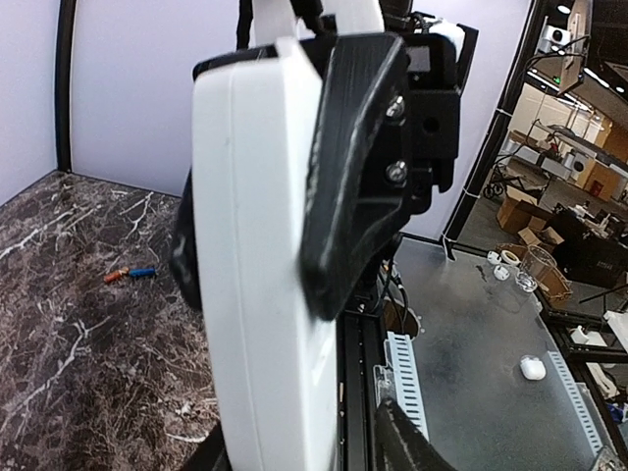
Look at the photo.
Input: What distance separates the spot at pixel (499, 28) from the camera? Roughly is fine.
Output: Around 21 in.
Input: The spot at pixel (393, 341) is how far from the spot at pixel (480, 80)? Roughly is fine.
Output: Around 22 in.
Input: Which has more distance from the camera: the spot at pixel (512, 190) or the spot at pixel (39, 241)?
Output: The spot at pixel (512, 190).
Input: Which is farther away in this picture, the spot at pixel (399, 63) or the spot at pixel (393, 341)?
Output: The spot at pixel (393, 341).
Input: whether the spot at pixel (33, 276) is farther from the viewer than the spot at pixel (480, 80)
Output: Nope.
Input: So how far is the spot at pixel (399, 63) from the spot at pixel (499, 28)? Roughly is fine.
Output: Around 27 in.
